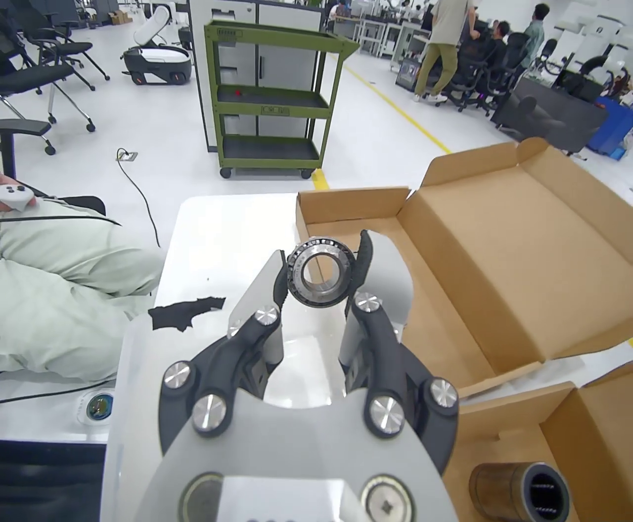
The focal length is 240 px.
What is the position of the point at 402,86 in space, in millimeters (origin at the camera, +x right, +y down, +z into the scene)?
(1316, -2341, 3263)

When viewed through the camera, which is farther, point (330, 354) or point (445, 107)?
point (445, 107)

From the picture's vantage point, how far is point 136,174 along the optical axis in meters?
1.378

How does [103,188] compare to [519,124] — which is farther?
[519,124]

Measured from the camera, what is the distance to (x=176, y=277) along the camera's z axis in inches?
13.28

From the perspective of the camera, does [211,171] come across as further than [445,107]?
No

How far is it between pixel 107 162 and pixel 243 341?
1914 millimetres

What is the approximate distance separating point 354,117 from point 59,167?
2.296 metres

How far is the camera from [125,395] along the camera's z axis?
6.56 inches

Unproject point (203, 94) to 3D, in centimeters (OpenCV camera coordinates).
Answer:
(-62.6, -92.7, 136.1)

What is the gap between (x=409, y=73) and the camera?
3075mm

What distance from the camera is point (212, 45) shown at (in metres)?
0.956

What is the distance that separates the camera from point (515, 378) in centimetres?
22.3

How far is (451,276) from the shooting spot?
348 mm

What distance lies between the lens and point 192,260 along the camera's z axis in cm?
36.0

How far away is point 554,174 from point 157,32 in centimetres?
320.3

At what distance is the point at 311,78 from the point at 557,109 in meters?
2.467
